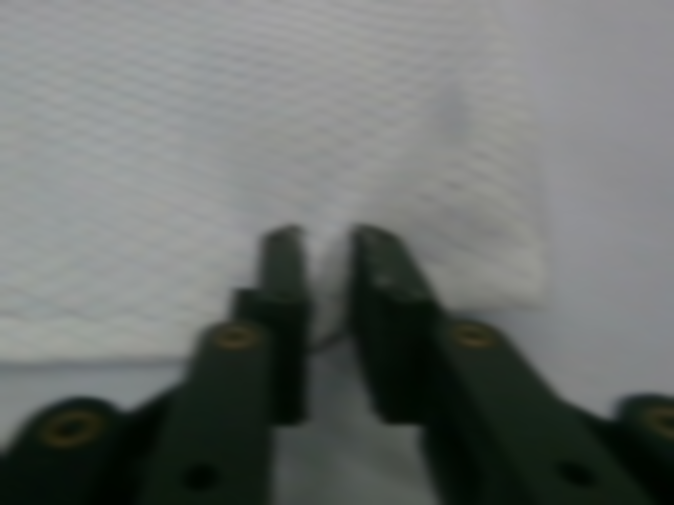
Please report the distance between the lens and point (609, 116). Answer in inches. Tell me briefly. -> That's 5.6 in.
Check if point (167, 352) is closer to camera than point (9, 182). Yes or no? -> Yes.
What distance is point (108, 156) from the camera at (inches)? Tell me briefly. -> 5.0 in from the camera.
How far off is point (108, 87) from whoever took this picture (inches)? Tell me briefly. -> Point (108, 87) sits about 5.5 in away.
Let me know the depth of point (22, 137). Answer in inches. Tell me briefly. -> 5.1 in.
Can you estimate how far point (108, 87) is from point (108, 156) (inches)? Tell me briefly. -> The distance is about 1.1 in.
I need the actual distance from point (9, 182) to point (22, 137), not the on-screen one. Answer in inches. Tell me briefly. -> I'd say 0.6 in.
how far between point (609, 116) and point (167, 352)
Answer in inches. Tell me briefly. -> Somewhere around 5.6 in.
